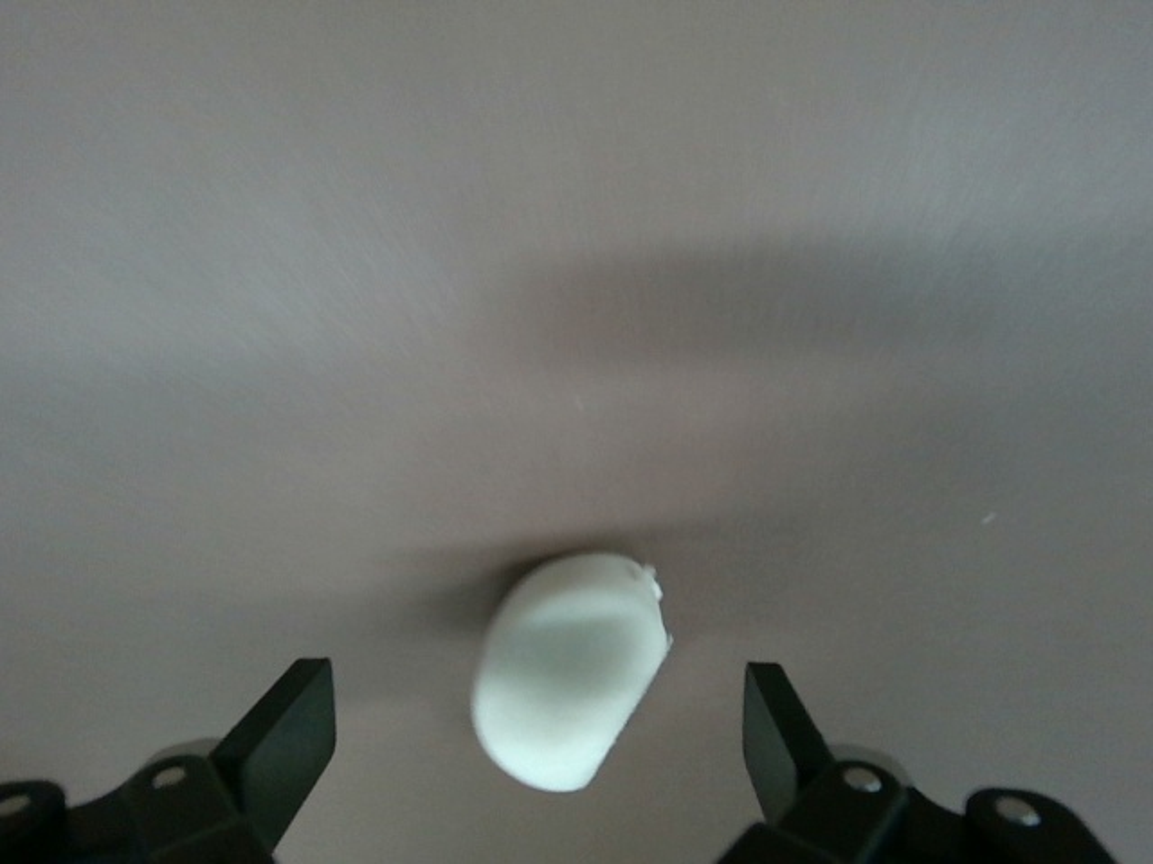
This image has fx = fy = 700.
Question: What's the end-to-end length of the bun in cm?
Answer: About 7.0 cm.

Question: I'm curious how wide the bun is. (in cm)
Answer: About 4.8 cm.

